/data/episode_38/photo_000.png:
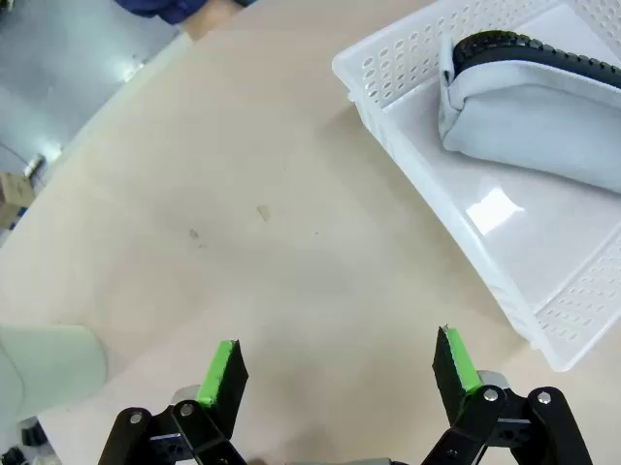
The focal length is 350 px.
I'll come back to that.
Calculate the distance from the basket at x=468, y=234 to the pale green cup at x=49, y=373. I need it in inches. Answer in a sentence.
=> Measured point to point, the basket at x=468, y=234 and the pale green cup at x=49, y=373 are 11.6 inches apart.
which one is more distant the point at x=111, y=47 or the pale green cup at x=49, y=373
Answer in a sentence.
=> Seen from the camera, of the point at x=111, y=47 and the pale green cup at x=49, y=373 the further one is the point at x=111, y=47.
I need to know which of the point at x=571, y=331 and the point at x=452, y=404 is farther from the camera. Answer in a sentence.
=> For the point at x=571, y=331 versus the point at x=452, y=404, the deeper object is the point at x=571, y=331.
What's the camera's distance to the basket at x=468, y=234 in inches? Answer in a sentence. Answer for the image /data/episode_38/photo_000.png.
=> Seen from the camera, the basket at x=468, y=234 lies at a depth of 6.2 inches.
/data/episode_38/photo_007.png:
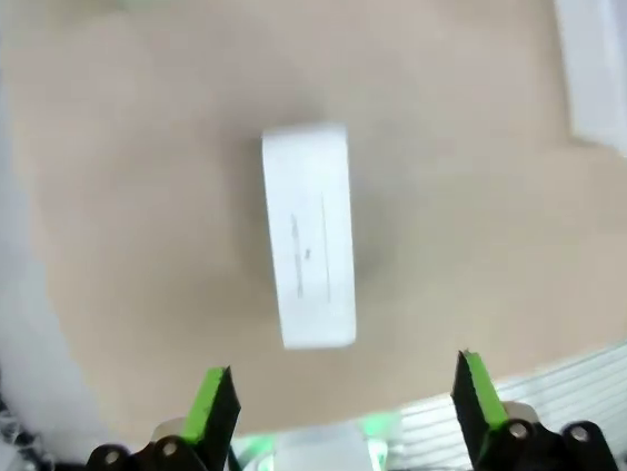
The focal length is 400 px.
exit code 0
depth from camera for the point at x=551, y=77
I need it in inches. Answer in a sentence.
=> The camera is separated from the point at x=551, y=77 by 11.2 inches.
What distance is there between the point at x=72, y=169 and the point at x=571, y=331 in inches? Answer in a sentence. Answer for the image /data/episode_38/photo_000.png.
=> Taking depth into account, the point at x=72, y=169 and the point at x=571, y=331 are 17.5 inches apart.
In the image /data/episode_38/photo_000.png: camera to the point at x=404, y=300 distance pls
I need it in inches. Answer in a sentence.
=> Relative to the camera, the point at x=404, y=300 sits at a depth of 9.1 inches.
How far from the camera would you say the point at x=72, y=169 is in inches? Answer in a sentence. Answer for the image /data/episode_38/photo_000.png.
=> Looking through the camera, the point at x=72, y=169 is about 12.1 inches away.
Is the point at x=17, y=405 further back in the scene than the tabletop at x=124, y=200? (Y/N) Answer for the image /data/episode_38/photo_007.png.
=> Y
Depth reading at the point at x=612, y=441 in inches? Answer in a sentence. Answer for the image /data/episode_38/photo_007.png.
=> The point at x=612, y=441 is at a depth of 23.9 inches.
